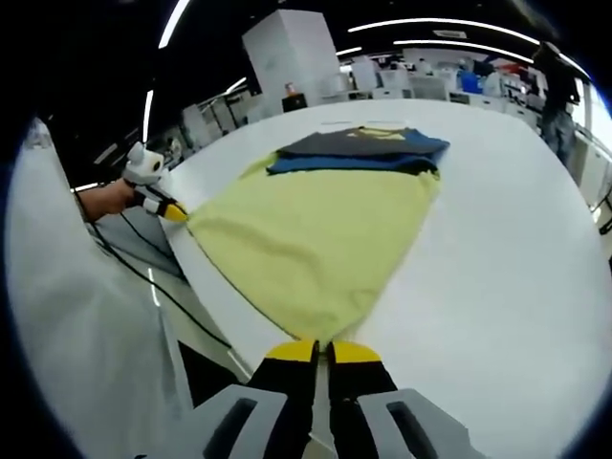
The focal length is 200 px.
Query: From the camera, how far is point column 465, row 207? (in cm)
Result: 16.2 cm
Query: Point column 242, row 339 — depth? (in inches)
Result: 5.1 in
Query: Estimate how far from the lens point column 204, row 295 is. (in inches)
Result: 6.9 in
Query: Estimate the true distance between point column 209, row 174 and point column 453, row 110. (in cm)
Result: 88.3 cm
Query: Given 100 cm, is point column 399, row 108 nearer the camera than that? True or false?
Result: true
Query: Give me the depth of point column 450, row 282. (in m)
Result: 0.118 m
